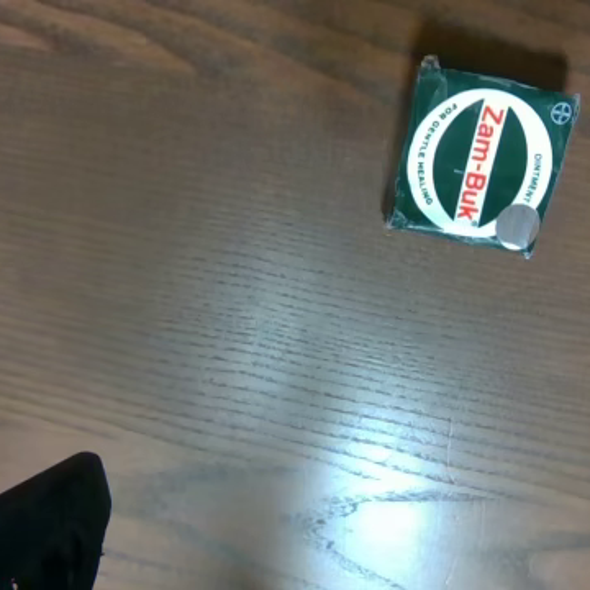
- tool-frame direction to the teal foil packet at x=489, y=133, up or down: up
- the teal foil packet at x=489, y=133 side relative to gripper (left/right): right
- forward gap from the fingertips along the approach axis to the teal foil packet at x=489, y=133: 14 cm
